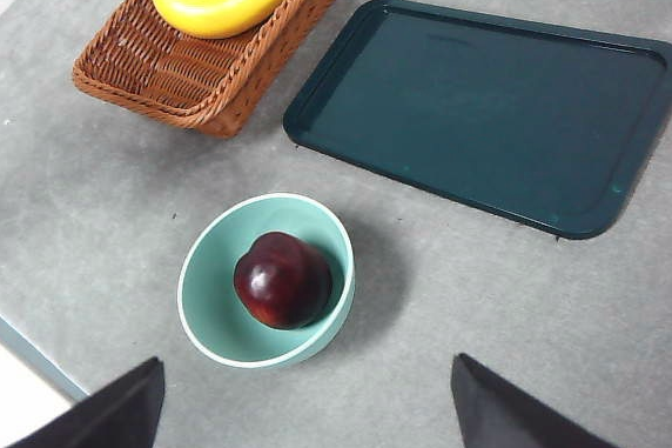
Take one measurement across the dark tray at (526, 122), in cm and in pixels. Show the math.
Physical span ≈ 26.5 cm
Edge pixels: (334, 44), (647, 151)
Span in pixels = √((647 − 334)² + (151 − 44)²) = 331 px
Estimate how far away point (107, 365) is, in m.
0.412
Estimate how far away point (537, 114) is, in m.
0.379
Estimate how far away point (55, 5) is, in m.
0.692
